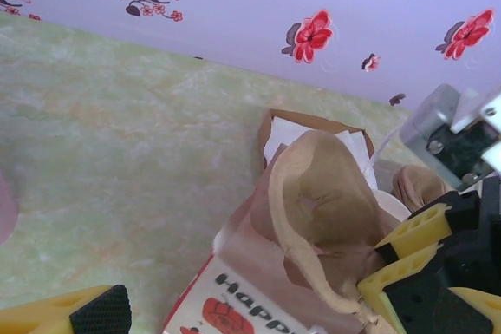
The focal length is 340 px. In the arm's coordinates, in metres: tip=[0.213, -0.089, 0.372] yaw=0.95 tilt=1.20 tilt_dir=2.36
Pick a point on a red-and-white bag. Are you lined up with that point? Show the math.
Red-and-white bag: at (247, 315)
Going straight down, the gripper lands: below the picture
Error right in the picture ≈ 0.040 m
Error up in the picture ≈ 0.038 m
Picture right, in the arm's axes = (cos(yaw), sin(yaw)) = (cos(0.95), sin(0.95)) = (0.582, 0.813)
Picture up, in the arm's axes = (-sin(yaw), cos(yaw)) = (-0.813, 0.582)
Move = error right × picture right + error up × picture up = 0.040 × (0.582, 0.813) + 0.038 × (-0.813, 0.582) = (-0.008, 0.055) m
New position = tip + move = (0.213, -0.089) + (-0.008, 0.055) = (0.205, -0.034) m
Distance to move = √((-0.008)² + 0.055²) = 0.056 m
Lined up (within 0.02 m)? 0.056 ≥ 0.02, so no
